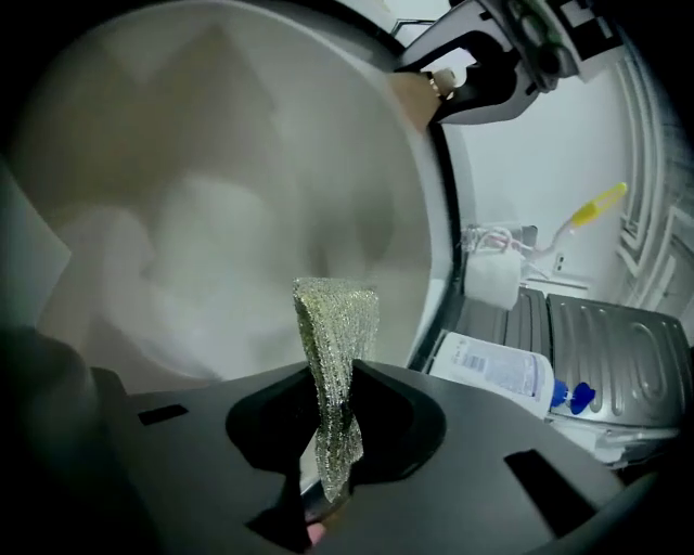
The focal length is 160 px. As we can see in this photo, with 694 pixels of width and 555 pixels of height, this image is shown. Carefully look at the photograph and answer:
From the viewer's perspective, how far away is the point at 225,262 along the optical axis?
0.10 meters

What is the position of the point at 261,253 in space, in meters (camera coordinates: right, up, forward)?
(-0.064, 0.019, 0.119)

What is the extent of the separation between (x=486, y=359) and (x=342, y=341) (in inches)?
6.73

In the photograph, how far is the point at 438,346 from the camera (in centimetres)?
17.5

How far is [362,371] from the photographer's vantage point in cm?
8.6

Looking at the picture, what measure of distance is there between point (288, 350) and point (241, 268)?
0.08 m

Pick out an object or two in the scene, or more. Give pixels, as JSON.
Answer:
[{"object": "mesh scrubber", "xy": [335, 325]}]

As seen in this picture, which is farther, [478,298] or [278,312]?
[478,298]

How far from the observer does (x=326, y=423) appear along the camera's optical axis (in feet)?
0.25

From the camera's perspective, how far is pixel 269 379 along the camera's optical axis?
6.7 cm

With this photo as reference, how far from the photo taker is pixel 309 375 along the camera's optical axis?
0.257 ft

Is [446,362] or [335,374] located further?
[446,362]

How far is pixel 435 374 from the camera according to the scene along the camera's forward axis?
15.3 centimetres

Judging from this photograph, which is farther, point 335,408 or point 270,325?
point 270,325

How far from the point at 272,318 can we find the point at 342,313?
64mm

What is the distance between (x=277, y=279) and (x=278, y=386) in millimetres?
83

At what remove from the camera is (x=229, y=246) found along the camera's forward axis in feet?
0.34

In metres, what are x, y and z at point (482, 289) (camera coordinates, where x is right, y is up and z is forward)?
(0.221, -0.020, 0.217)
